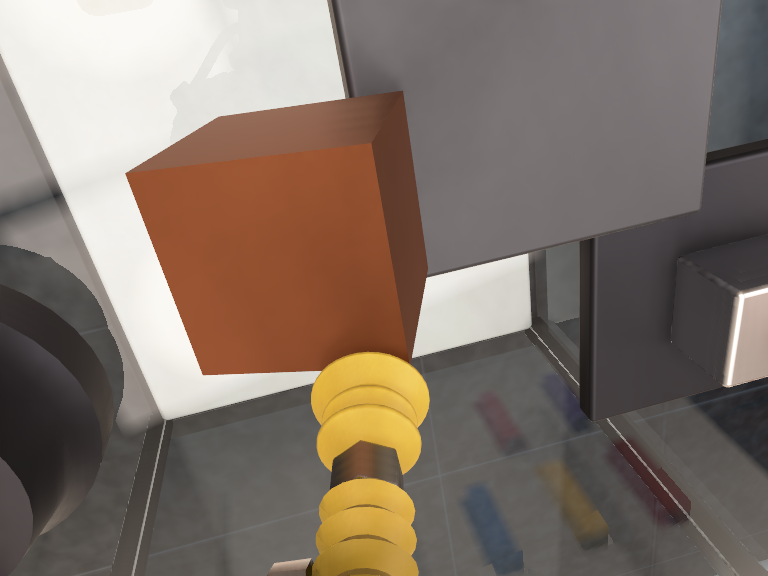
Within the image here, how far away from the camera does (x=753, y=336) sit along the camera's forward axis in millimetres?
167

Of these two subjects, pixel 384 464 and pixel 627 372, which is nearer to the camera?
pixel 384 464

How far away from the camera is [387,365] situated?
11.6cm

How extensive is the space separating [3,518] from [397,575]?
0.109 meters

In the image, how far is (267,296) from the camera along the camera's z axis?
11.9 centimetres

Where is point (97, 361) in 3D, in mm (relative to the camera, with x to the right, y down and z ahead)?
(-84, 22, 171)

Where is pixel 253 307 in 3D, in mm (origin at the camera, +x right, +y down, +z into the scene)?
(-27, 4, 121)

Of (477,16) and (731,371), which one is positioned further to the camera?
(731,371)

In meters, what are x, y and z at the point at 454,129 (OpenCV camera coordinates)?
(0.018, -0.041, 0.150)

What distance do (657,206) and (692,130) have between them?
23mm

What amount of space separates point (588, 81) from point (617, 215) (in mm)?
41

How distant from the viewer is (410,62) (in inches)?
5.53

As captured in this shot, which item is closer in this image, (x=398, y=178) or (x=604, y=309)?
(x=398, y=178)

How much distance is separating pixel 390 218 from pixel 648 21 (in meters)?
0.092

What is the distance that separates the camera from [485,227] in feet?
0.539

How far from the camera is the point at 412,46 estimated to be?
13.9 cm

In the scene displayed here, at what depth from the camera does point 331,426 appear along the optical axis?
0.107 meters

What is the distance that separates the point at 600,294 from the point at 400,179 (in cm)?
9.1

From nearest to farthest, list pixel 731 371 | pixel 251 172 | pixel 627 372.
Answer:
pixel 251 172 < pixel 731 371 < pixel 627 372

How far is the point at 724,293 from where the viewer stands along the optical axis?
0.165 m

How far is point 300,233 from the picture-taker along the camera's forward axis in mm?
111

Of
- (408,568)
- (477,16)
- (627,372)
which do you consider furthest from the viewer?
(627,372)

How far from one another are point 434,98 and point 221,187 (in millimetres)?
64
